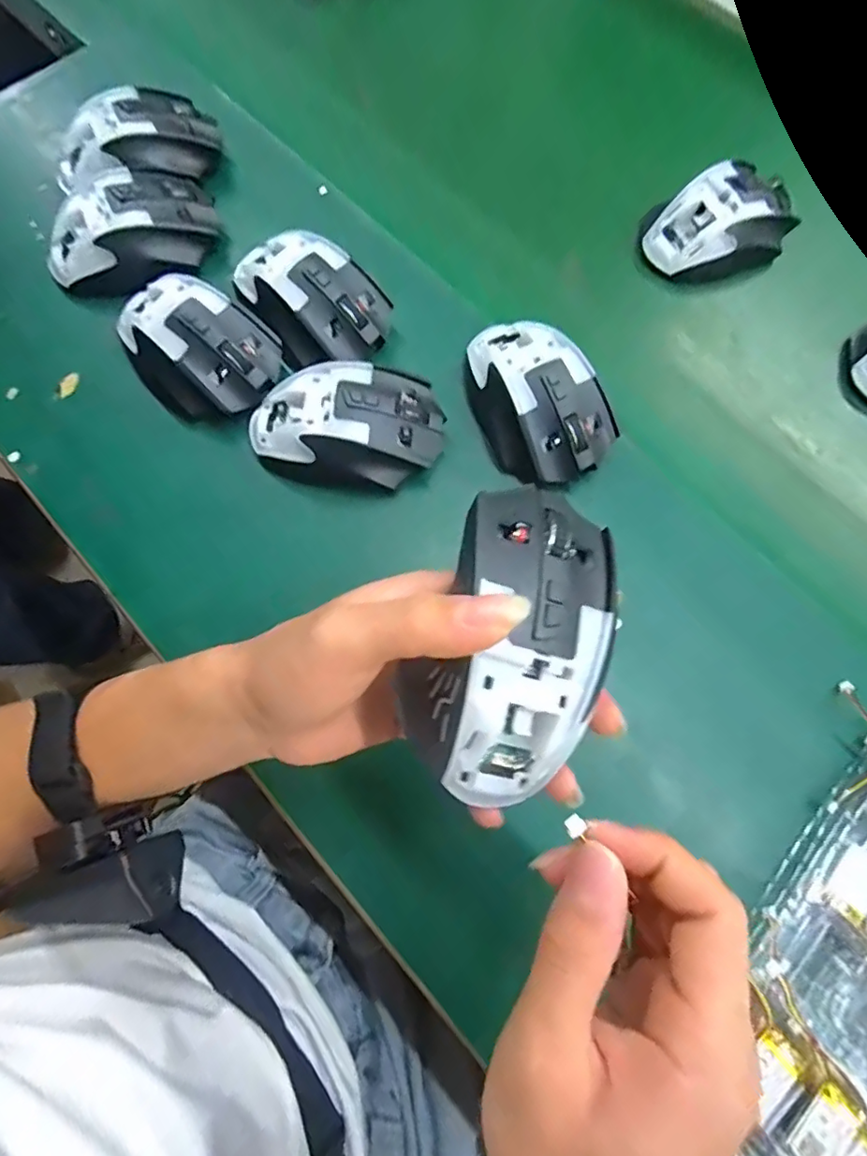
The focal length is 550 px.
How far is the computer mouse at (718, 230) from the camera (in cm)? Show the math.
Endpoints: (654, 274), (779, 179)
Actual size: about 11.2 cm
Apparent size = sqrt((779 - 654)^2 + (274 - 179)^2) = 157 px
Distance from the camera = focal length * actual size / apparent size = 550 * 11.2 / 157 = 39.2 cm
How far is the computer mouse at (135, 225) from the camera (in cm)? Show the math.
Endpoints: (51, 233), (223, 233)
Actual size: about 11.7 cm
Apparent size = 223 - 51 = 172 px
Distance from the camera = focal length * actual size / apparent size = 550 * 11.7 / 172 = 37.4 cm
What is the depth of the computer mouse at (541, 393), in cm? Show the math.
Endpoints: (495, 324), (566, 487)
Actual size: about 10.9 cm
Apparent size = sqrt((566 - 495)^2 + (487 - 324)^2) = 178 px
Distance from the camera = focal length * actual size / apparent size = 550 * 10.9 / 178 = 33.7 cm
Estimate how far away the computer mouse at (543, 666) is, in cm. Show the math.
Endpoints: (576, 510), (446, 792)
Actual size: about 11.2 cm
Apparent size = sqrt((576 - 446)^2 + (792 - 510)^2) = 311 px
Distance from the camera = focal length * actual size / apparent size = 550 * 11.2 / 311 = 19.8 cm
